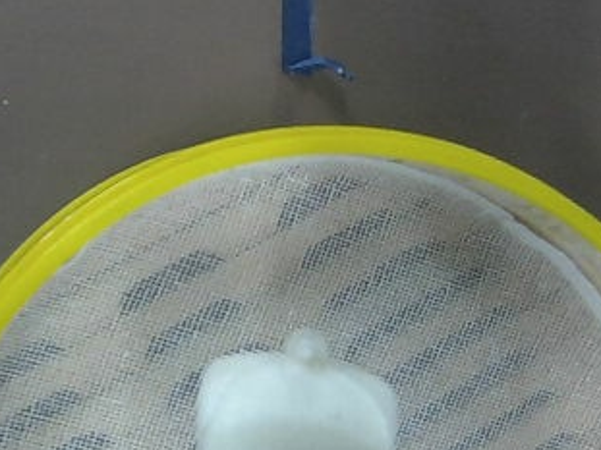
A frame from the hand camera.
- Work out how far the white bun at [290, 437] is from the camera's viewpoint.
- ~16.1 cm
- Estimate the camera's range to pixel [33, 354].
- ~22.5 cm
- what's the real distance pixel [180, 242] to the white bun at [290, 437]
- ~8.8 cm
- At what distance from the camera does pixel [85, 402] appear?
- ~23.2 cm
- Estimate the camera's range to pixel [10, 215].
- ~25.4 cm
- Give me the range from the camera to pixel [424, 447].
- ~25.9 cm
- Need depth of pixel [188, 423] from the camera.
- ~24.1 cm
